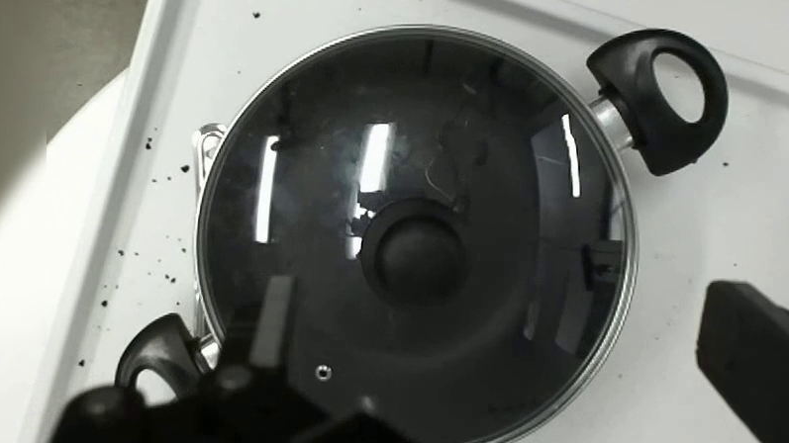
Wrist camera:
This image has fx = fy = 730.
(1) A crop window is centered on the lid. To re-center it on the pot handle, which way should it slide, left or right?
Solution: right
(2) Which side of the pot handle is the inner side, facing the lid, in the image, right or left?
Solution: left
